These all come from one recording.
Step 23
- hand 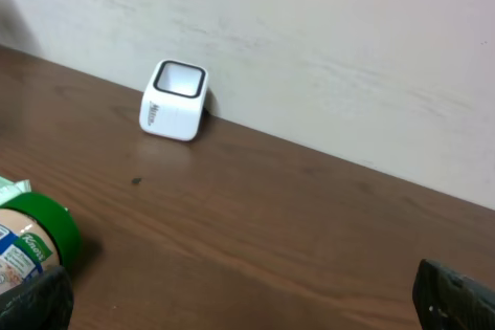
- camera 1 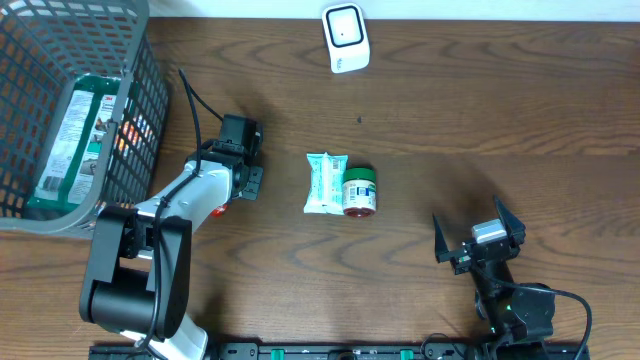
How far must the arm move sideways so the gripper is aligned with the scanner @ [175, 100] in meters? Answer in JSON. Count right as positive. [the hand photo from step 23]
{"right_m": -0.088}
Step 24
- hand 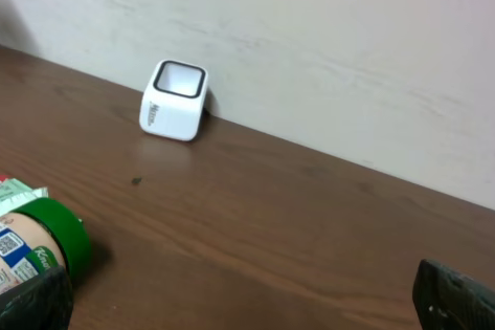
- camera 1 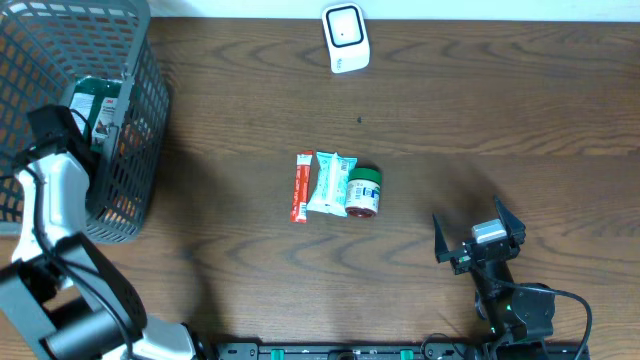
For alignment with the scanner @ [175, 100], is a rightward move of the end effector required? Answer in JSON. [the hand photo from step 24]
{"result": false}
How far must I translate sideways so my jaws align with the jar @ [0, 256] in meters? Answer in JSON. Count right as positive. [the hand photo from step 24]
{"right_m": -0.142}
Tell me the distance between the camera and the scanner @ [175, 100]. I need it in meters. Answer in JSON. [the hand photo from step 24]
{"result_m": 0.474}
